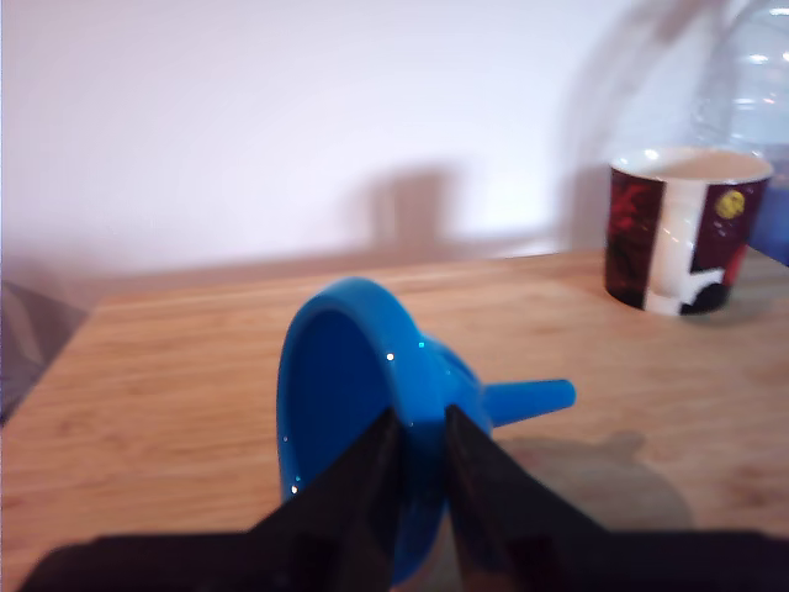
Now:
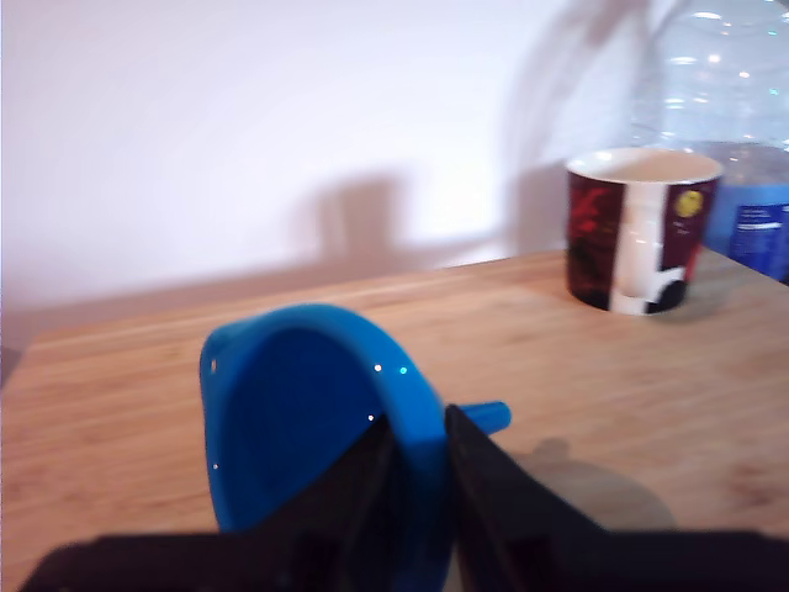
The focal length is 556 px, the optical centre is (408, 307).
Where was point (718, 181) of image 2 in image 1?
[767, 183]
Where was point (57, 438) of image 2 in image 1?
[107, 387]
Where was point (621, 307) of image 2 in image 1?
[655, 307]
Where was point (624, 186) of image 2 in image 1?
[663, 184]
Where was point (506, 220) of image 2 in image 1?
[559, 216]
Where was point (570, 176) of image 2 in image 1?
[612, 173]
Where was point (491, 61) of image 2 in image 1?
[551, 56]
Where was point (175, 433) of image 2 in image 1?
[208, 391]
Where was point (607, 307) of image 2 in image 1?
[641, 306]
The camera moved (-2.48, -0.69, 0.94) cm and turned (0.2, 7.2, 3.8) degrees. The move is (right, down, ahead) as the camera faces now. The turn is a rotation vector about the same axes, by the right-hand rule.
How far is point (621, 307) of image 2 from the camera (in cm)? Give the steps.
In image 1: (655, 307)
Lens distortion: small
Without the rotation = (655, 307) rotated by (-0.2, -7.2, -3.8) degrees = (575, 296)
Disparity in x = 575 - 621 = -46 px
Pixels from centre = 575 - 408 = 167 px
Depth = (focal length * move right - pixels from centre * move ahead) / disparity = (556 * (-2.48) - 167 * 0.94) / (-46) = (-1378.88 - 156.98) / (-46) = -1535.86 / (-46) = 33.4 cm
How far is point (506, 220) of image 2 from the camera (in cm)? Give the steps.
In image 1: (559, 216)
Lens distortion: small
Without the rotation = (559, 216) rotated by (-0.2, -7.2, -3.8) degrees = (480, 213)
Disparity in x = 480 - 506 = -26 px
Pixels from centre = 480 - 408 = 72 px
Depth = (focal length * move right - pixels from centre * move ahead) / disparity = (556 * (-2.48) - 72 * 0.94) / (-26) = (-1378.88 - 67.68) / (-26) = -1446.56 / (-26) = 55.6 cm
